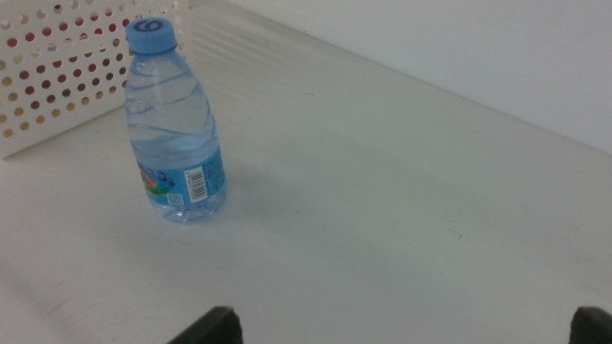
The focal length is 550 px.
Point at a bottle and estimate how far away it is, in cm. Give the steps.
Location: (174, 137)
Edge pixels: (149, 17), (190, 221)
Size in the image = √((190 − 149)² + (221 − 17)²) = 208 px
Actual size ≈ 16.7 cm
Depth = focal length × actual size / size in the image = 550 × 16.7 / 208 = 44.2 cm
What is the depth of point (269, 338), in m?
0.39
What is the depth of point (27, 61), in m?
0.48
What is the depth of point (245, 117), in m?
0.59
